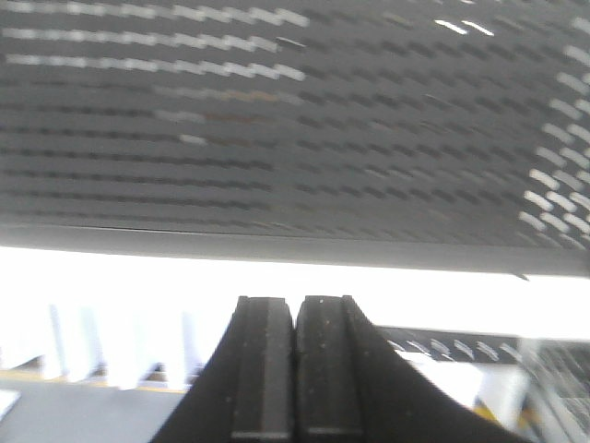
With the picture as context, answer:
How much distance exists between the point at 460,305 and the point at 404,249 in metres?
0.055

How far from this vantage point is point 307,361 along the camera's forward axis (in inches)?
3.30

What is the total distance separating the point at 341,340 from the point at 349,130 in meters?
0.230

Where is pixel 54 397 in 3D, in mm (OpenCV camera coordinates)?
(-676, 535, 1290)

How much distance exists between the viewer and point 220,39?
285mm

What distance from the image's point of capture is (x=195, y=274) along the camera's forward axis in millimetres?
344

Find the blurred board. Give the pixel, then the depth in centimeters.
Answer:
(277, 138), 30.9 centimeters

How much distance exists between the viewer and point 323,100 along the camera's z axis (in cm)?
29.7

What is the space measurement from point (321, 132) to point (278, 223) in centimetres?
7.6

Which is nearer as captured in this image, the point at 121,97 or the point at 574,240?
the point at 121,97

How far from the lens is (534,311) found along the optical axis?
32.8 centimetres

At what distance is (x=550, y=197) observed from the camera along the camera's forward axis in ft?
1.054

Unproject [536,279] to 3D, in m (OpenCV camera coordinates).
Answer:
(0.176, 0.053, 0.337)

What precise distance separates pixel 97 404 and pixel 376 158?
4.180 feet

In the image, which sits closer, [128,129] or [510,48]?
[510,48]

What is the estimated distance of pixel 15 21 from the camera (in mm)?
285

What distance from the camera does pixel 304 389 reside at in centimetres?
7.6
